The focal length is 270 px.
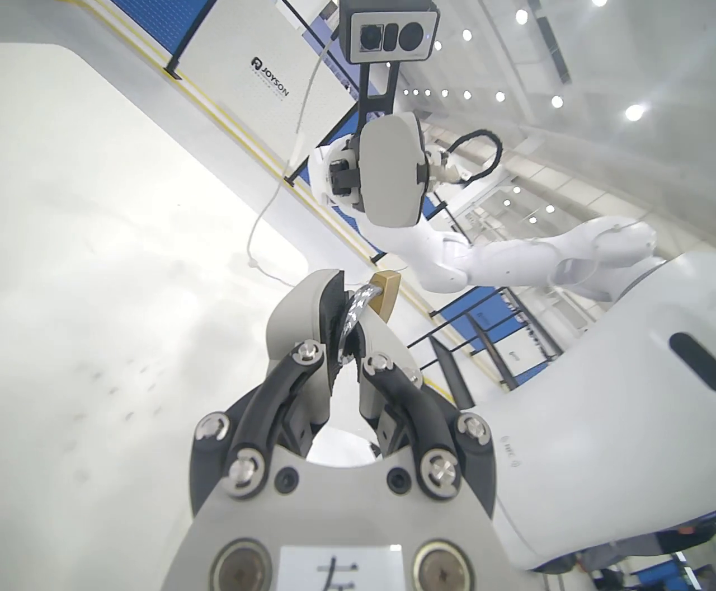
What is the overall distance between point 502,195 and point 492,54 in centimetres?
261.1

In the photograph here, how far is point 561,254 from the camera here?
428 mm

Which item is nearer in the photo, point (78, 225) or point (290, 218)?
point (78, 225)

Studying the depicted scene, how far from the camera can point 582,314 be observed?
14.490 feet

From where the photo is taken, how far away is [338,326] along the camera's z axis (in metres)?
0.115

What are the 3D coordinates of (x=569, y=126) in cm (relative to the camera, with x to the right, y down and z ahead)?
(403.4, -306.1, 454.2)

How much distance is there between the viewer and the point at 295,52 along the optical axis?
85.08 inches

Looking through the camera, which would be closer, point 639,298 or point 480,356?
point 639,298

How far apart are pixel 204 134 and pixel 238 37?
2.851ft

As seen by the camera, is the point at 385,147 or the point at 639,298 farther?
the point at 639,298

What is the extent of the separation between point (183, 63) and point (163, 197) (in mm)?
2802

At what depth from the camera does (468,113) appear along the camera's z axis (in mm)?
5961

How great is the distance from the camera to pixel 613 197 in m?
4.538

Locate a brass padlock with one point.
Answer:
(388, 292)

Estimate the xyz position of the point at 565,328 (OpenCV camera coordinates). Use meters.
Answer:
(3.841, 0.582, 4.558)

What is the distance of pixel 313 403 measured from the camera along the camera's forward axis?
88mm

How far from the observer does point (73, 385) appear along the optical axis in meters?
0.191

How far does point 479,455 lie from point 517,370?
15.635ft
